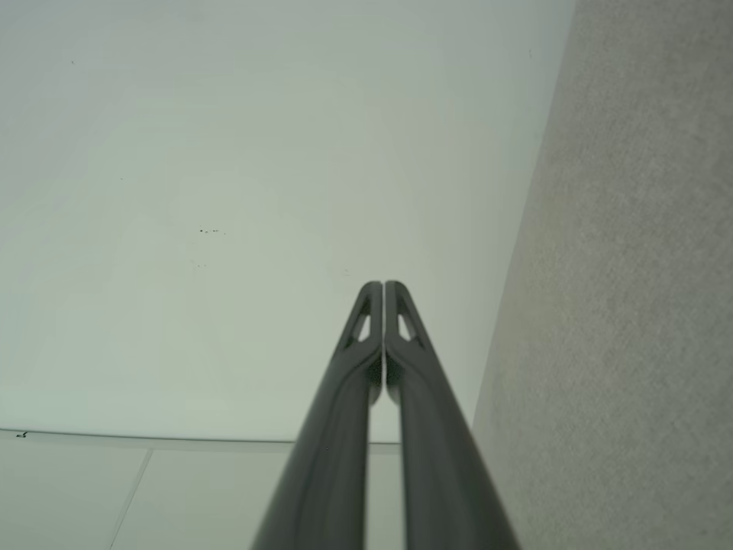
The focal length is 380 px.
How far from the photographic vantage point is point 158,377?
913 millimetres

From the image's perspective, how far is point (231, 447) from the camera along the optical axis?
903 mm

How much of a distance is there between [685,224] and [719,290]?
34 mm

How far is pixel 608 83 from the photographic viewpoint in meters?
0.220

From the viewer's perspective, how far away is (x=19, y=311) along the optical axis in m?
0.812

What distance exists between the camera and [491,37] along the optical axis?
47.4cm

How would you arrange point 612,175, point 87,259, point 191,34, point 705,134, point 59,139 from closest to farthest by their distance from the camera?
1. point 705,134
2. point 612,175
3. point 191,34
4. point 59,139
5. point 87,259

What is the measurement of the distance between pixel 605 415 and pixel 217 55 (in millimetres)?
608

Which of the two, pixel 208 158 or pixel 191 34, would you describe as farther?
pixel 208 158

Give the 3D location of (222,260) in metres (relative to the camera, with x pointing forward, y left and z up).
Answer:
(0.716, 0.275, 0.028)

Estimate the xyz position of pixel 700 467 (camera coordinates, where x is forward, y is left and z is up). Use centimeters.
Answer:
(15.6, -15.1, -8.7)

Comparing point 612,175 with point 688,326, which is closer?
point 688,326

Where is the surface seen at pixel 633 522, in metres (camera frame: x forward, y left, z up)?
(0.200, -0.152, -0.141)

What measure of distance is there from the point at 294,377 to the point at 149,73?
0.666m

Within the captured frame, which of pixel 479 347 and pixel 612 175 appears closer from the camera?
pixel 612 175

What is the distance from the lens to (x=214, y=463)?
85.5 cm

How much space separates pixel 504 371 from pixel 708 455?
0.279 metres

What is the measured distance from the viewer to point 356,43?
49.1cm

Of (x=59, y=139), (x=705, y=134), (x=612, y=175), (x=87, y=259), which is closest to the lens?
(x=705, y=134)

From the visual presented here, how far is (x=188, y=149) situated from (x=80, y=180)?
0.212 meters

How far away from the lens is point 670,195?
171 mm

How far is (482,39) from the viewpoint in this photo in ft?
1.562

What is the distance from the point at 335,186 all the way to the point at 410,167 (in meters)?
0.127
